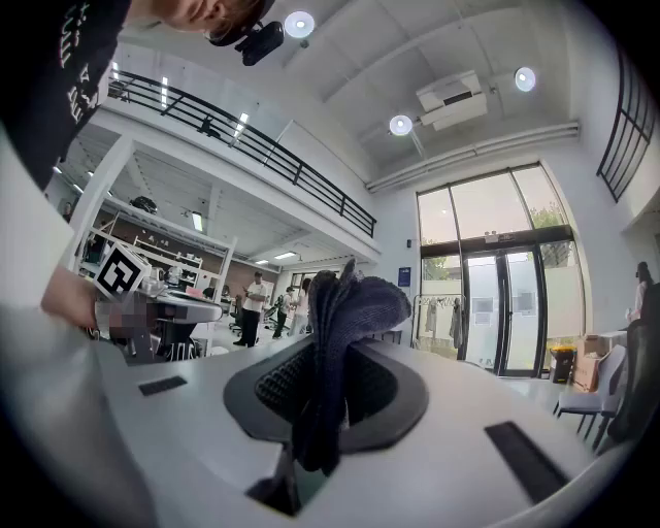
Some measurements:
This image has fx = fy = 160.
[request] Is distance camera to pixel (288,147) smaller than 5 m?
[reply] yes
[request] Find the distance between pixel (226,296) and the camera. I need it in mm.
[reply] 5805
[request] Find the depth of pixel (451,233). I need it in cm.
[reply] 299.5
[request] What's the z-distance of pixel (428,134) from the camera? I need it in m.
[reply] 3.164
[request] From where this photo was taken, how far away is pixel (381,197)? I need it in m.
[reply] 4.573
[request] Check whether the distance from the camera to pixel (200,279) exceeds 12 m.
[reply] no
